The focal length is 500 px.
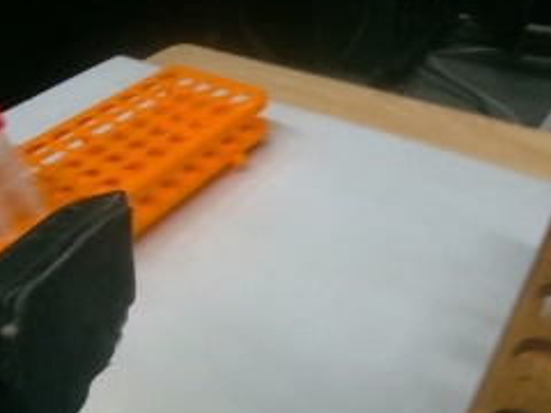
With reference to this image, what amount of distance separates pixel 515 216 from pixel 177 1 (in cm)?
138.9

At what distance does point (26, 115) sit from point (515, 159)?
488 mm

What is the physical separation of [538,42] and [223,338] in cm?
202.5

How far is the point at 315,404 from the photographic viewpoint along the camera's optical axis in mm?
256

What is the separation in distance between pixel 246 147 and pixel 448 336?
8.70 inches

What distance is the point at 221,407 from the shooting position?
0.262m

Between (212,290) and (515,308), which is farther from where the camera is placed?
(212,290)

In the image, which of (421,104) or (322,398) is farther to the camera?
(421,104)

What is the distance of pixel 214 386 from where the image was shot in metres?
0.271

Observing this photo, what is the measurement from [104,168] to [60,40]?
0.956 meters

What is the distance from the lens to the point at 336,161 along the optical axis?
16.09 inches

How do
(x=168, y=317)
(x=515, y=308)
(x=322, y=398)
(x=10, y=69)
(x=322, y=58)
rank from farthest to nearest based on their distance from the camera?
1. (x=322, y=58)
2. (x=10, y=69)
3. (x=168, y=317)
4. (x=322, y=398)
5. (x=515, y=308)

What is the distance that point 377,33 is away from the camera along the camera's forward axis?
1.522 meters

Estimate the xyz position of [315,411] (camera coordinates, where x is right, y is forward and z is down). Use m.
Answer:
(0.021, 0.253, 0.103)

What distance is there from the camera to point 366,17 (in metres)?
1.496

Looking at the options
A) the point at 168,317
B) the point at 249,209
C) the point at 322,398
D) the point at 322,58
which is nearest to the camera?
the point at 322,398

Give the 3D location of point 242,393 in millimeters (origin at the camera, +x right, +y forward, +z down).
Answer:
(-17, 266, 98)

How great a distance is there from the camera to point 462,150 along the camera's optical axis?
17.02 inches

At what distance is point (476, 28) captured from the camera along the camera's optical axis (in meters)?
2.005

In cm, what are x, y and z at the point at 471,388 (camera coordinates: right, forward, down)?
(9.9, 25.0, 9.2)

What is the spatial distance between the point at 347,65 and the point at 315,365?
1473 millimetres

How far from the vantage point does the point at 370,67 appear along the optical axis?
160.9 centimetres

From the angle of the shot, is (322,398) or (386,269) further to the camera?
(386,269)
